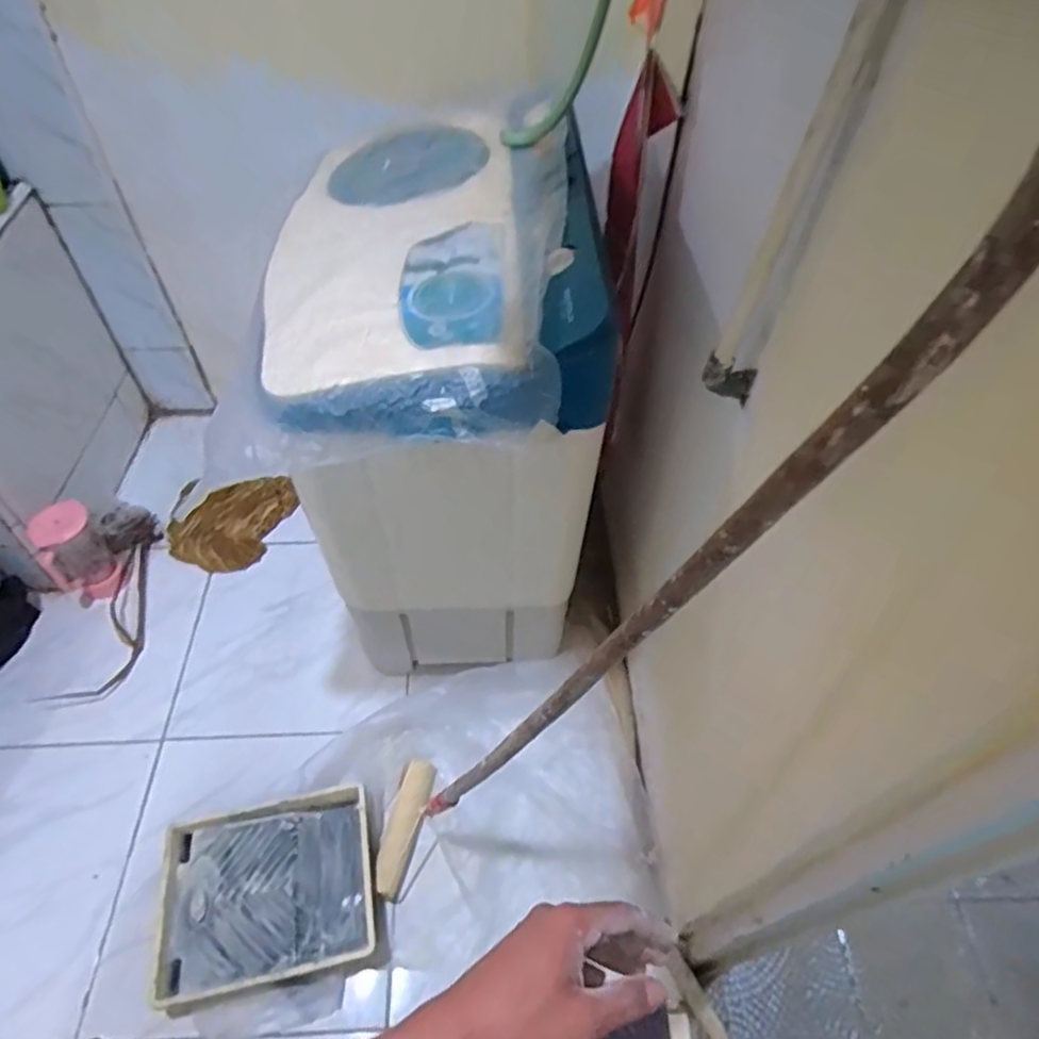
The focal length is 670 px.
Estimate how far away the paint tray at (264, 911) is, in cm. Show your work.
Edges: (361, 788), (156, 1008)
True size ≈ 53.4 cm
Apparent size = √((361 - 156)² + (1008 - 788)²) = 301 px
Depth = focal length · true size / apparent size = 670 · 53.4 / 301 = 118.9 cm
